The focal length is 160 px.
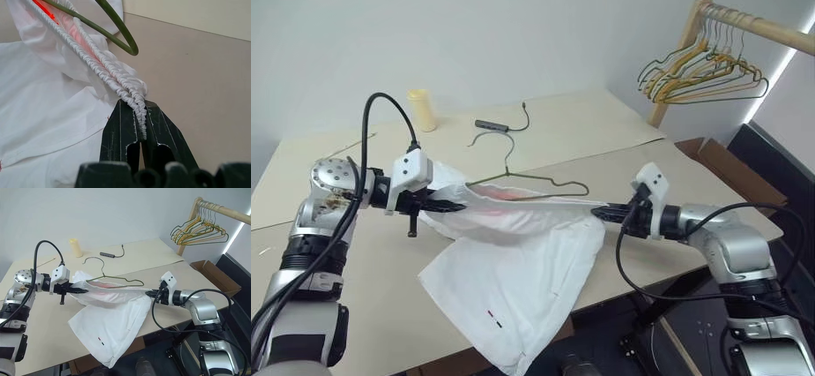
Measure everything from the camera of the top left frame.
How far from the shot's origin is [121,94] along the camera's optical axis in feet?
0.257

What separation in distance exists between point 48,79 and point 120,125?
197 millimetres

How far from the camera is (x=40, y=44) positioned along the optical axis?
0.651 feet

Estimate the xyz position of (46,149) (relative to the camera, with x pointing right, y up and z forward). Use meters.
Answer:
(-0.084, -0.061, 0.168)

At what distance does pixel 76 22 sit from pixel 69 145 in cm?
12.3

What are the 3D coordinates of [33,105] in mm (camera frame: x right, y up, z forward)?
(-121, -17, 207)

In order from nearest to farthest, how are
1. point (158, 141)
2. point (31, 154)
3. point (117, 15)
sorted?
1. point (158, 141)
2. point (117, 15)
3. point (31, 154)

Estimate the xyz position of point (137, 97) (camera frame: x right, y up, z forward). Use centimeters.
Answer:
(0.7, -0.2, 7.6)

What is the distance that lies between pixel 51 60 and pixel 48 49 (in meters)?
0.015

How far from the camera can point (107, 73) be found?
0.291ft

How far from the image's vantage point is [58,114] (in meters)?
0.191

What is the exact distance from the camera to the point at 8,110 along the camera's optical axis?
8.35 inches

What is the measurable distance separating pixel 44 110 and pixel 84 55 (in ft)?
0.444

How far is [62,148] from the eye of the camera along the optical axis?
16.6 cm

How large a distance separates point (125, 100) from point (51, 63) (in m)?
0.168

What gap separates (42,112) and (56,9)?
4.87 inches

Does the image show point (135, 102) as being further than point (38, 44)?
No

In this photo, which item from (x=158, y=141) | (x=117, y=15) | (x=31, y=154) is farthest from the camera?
(x=31, y=154)

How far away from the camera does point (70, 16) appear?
5.20 inches

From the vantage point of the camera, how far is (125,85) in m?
0.080

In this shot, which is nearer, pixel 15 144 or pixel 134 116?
pixel 134 116

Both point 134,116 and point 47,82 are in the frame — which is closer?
point 134,116

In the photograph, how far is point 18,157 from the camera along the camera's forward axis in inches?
6.61
